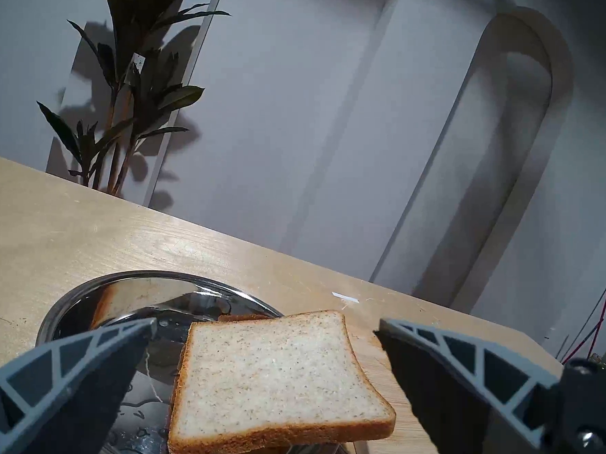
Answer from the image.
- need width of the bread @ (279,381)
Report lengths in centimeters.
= 12.4
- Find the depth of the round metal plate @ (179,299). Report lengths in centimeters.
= 27.8
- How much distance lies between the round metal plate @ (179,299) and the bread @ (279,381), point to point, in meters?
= 0.113
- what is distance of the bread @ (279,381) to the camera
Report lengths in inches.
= 8.4
